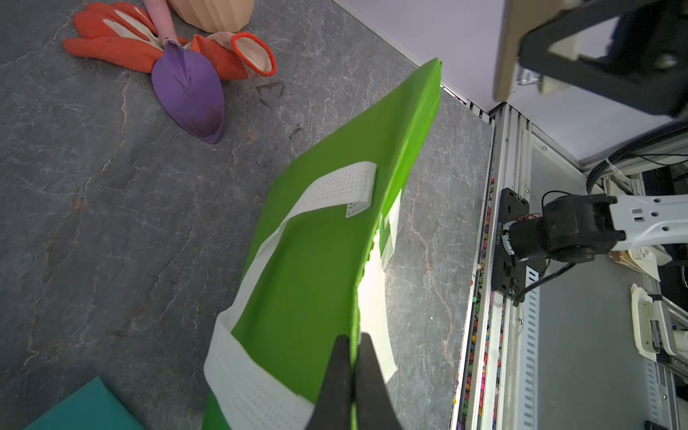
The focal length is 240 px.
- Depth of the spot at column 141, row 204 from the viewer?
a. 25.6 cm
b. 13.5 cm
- a. 25.6 cm
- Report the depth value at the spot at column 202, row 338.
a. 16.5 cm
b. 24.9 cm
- b. 24.9 cm
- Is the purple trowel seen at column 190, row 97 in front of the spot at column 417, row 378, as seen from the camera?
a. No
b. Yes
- b. Yes
